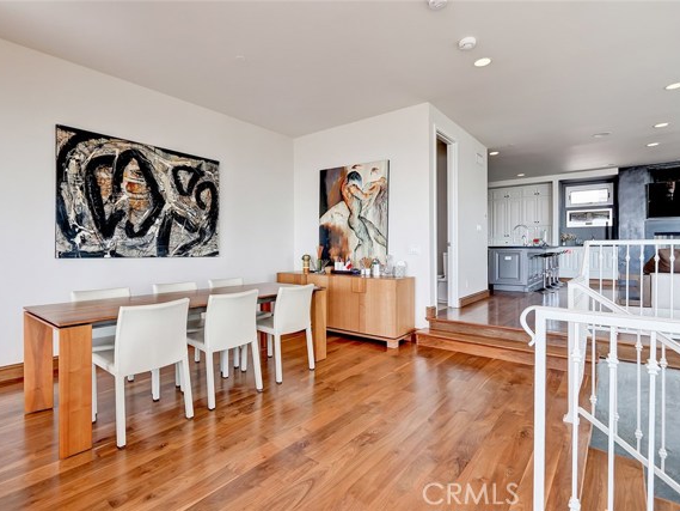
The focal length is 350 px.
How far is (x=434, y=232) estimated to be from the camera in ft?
14.7

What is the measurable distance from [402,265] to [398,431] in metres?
2.52

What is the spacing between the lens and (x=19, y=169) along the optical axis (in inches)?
118

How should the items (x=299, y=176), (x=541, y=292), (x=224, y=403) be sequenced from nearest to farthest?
(x=224, y=403) < (x=299, y=176) < (x=541, y=292)

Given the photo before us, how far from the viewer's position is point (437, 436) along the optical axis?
7.30 ft

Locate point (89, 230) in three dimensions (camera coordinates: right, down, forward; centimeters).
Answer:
(-244, -24, 336)

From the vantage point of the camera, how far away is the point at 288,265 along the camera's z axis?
5.55 meters

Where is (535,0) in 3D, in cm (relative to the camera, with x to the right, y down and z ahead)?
(138, -179, 253)

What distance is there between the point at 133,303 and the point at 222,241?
6.78 ft

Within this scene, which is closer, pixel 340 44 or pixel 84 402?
pixel 84 402

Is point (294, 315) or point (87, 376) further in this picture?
point (294, 315)

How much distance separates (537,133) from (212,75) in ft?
15.8

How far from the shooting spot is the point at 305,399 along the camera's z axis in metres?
2.72

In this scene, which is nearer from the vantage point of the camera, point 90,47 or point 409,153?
point 90,47

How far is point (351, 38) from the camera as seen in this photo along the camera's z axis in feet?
9.62

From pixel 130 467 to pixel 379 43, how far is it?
11.4 feet

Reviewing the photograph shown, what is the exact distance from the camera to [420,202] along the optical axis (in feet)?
14.4

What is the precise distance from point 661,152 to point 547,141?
268 cm

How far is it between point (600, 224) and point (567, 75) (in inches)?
243

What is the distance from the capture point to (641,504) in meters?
1.75

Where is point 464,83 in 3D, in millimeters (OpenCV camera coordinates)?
(1317, -1830, 3790)

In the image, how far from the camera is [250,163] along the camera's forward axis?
4.94 m

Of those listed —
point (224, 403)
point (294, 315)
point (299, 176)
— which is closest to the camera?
point (224, 403)
